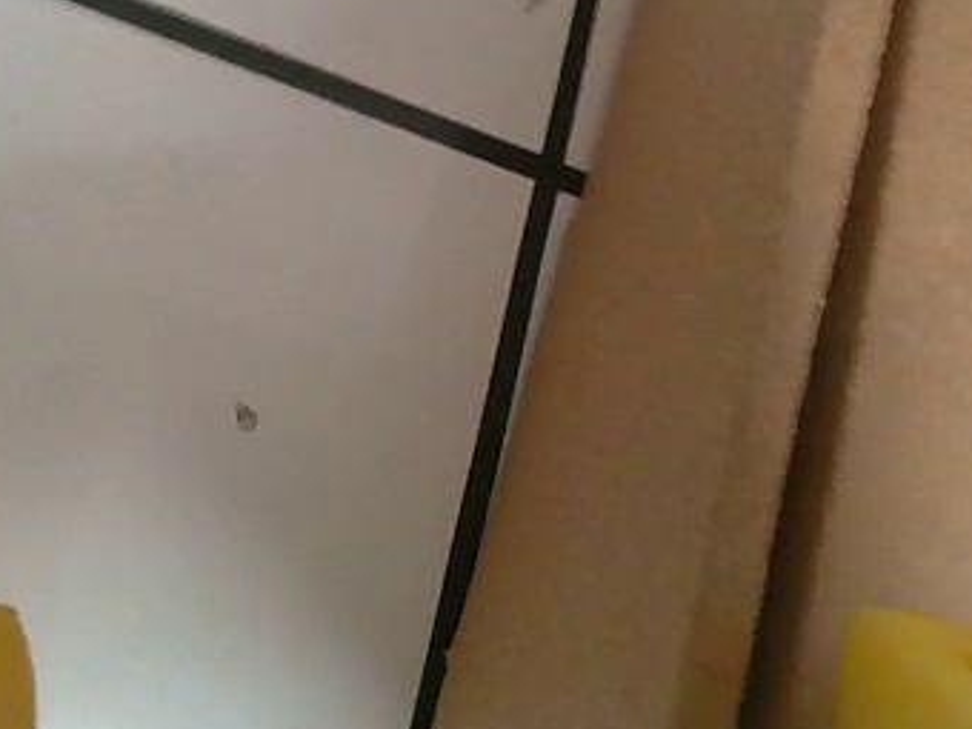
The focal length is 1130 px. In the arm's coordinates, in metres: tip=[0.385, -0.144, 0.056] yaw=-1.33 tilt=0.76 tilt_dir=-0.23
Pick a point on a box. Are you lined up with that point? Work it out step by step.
Box: at (944, 304)
Going straight down, the gripper lands at: (274, 609)
Error right in the picture ≈ 0.051 m
Error up in the picture ≈ 0.032 m
Picture right, in the arm's axes = (cos(yaw), sin(yaw)) = (cos(-1.33), sin(-1.33)) = (0.238, -0.971)
Picture up, in the arm's axes = (-sin(yaw), cos(yaw)) = (0.971, 0.238)
Move = error right × picture right + error up × picture up = 0.051 × (0.238, -0.971) + 0.032 × (0.971, 0.238) = (0.043, -0.042) m
Target = tip + move = (0.385, -0.144) + (0.043, -0.042) = (0.428, -0.186) m
Length of the move = √(0.043² + (-0.042)²) = 0.060 m
Lined up (within 0.02 m)? 0.060 ≥ 0.02, so no
